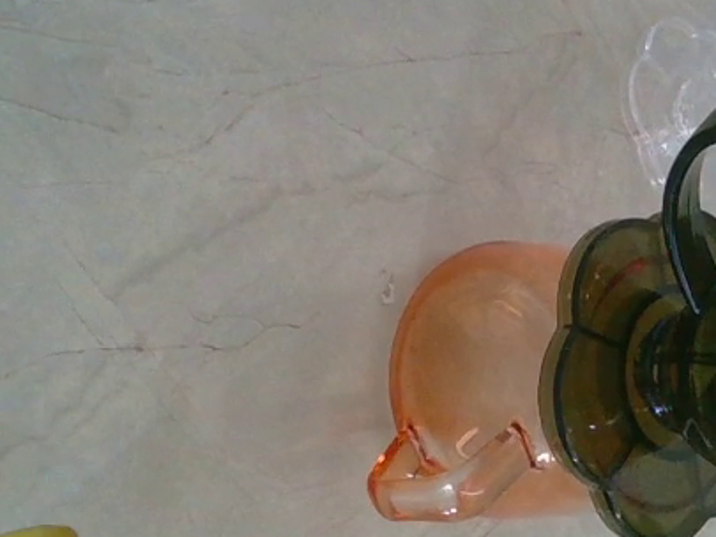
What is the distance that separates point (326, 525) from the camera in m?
0.234

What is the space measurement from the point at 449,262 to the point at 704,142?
141mm

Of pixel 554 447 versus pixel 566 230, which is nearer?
pixel 554 447

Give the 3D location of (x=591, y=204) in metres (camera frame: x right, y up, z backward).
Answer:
(0.106, 0.029, -0.307)

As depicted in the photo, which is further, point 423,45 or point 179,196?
point 423,45

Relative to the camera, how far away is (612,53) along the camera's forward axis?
0.325 m

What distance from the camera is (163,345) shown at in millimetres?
220

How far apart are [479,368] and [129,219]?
13.7cm

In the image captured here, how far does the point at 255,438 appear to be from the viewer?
22.8cm

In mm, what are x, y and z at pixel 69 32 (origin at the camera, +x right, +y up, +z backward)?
(-86, 71, -220)

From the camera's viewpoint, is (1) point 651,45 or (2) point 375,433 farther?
(1) point 651,45

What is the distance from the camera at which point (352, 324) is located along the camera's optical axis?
0.248 metres

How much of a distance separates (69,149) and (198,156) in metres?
0.038

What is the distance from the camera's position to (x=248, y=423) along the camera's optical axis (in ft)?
0.747

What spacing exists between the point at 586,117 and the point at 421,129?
0.297ft

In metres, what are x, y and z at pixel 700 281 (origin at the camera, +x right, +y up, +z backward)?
(0.081, -0.003, -0.158)

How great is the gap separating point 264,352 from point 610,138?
0.193 metres

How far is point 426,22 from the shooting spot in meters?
0.279

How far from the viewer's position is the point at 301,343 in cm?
23.9

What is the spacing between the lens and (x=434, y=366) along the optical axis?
255mm

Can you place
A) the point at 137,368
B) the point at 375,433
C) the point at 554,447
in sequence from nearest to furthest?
1. the point at 554,447
2. the point at 137,368
3. the point at 375,433

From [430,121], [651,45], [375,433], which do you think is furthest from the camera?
[651,45]

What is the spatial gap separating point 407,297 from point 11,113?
0.457ft
